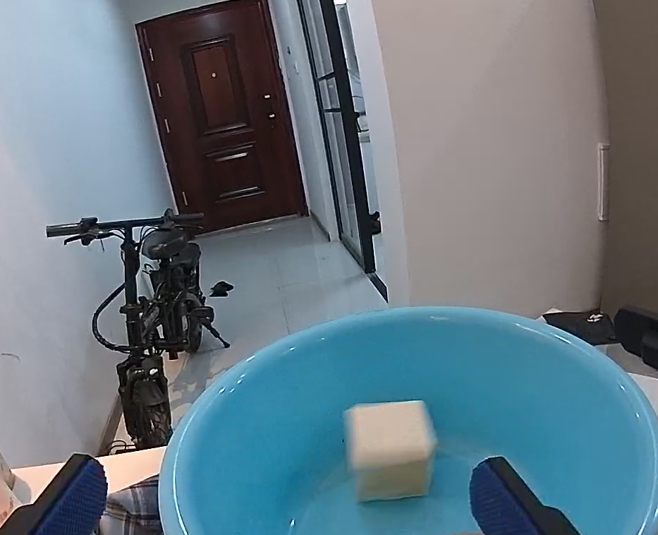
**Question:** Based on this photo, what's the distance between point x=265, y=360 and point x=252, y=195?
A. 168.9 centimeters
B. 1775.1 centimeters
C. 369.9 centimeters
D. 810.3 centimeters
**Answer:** C.

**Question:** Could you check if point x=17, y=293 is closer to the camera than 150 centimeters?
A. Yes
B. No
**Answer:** A.

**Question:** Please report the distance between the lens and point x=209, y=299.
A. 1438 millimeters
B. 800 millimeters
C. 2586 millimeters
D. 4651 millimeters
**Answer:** C.

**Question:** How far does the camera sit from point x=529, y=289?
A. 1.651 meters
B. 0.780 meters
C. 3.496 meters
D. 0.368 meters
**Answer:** A.

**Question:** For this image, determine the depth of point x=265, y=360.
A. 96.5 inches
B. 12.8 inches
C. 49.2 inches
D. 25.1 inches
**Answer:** B.

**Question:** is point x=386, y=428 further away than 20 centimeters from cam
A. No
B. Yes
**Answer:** B.

